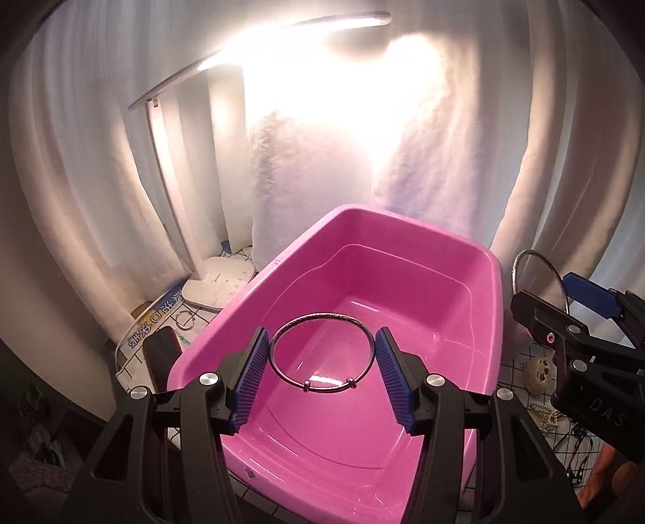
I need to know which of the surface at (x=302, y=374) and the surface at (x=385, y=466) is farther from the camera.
The surface at (x=302, y=374).
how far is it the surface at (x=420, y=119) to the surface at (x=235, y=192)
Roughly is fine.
367 millimetres.
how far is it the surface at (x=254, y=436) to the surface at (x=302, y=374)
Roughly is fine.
124 millimetres.
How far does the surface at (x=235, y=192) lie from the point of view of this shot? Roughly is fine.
461 millimetres.
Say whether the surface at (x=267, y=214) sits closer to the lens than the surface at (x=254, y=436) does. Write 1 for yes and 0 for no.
0
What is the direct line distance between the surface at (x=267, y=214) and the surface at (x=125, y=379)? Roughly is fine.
418 millimetres.
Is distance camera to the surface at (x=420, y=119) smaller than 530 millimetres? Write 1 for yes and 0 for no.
1
